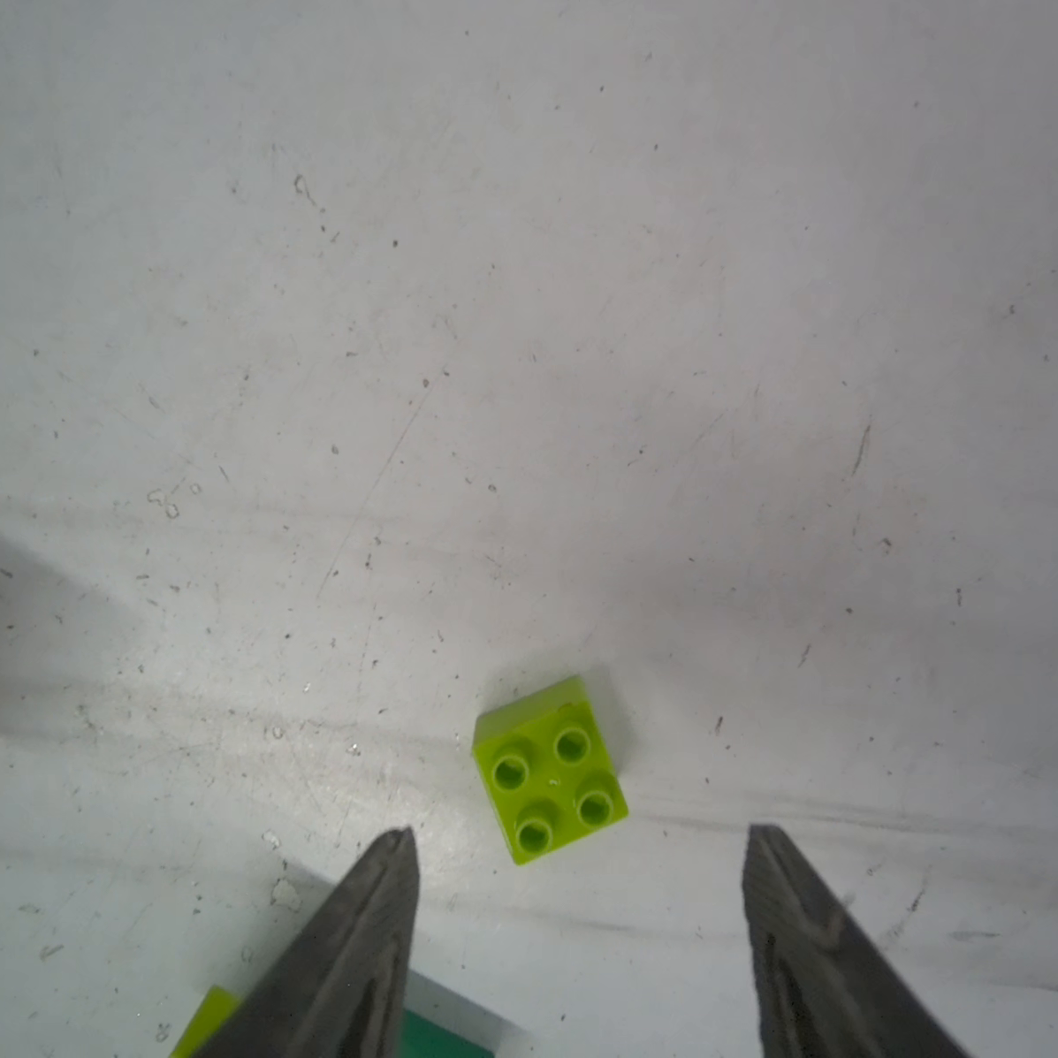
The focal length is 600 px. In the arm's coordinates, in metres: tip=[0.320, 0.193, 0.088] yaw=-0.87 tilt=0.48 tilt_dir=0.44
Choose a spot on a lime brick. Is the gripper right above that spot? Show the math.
Lime brick: pixel (549, 776)
Where the gripper would land: (556, 746)
Gap right in the picture ≈ -0.002 m
Gap up in the picture ≈ -0.007 m
Picture right, in the arm's axes = (cos(yaw), sin(yaw)) = (cos(-0.87), sin(-0.87)) = (0.645, -0.764)
Picture up, in the arm's axes = (-sin(yaw), cos(yaw)) = (0.764, 0.645)
Move = gap right × picture right + gap up × picture up = -0.002 × (0.645, -0.764) + (-0.007) × (0.764, 0.645) = (-0.007, -0.003) m
Goal = tip + move = (0.320, 0.193) + (-0.007, -0.003) = (0.313, 0.190) m
Distance to move = √((-0.007)² + (-0.003)²) = 0.008 m
Lined up (within 0.02 m)? 0.008 < 0.02, so yes
